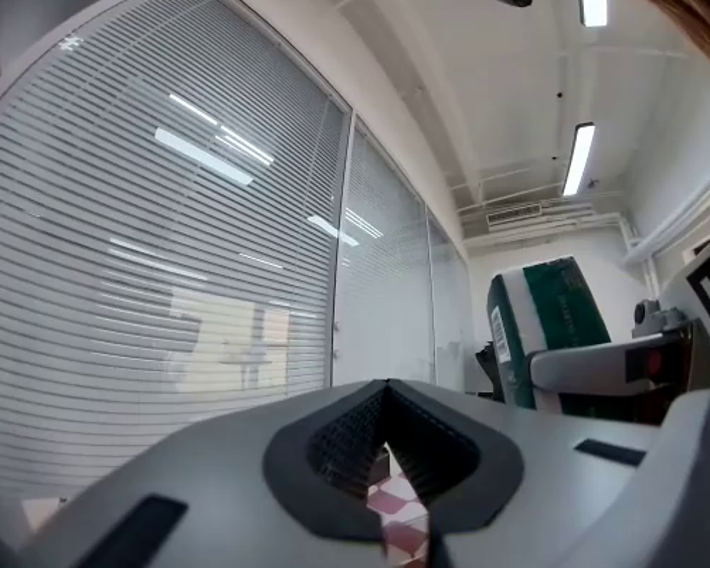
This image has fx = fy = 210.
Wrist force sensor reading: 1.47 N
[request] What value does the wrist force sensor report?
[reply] The wrist force sensor reports 1.47 N.
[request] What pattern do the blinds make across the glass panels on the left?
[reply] Thin horizontal stripes
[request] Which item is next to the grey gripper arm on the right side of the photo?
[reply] A green and white package is next to the grey gripper arm on the right.
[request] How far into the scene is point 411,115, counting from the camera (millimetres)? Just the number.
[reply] 1893
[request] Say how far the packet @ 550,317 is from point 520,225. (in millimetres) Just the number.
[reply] 3558
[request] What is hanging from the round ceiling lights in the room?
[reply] The ceiling lights are not round; they are long, straight, rectangular fixtures.
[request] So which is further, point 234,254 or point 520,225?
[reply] point 520,225
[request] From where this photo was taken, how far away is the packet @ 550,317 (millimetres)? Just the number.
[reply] 125
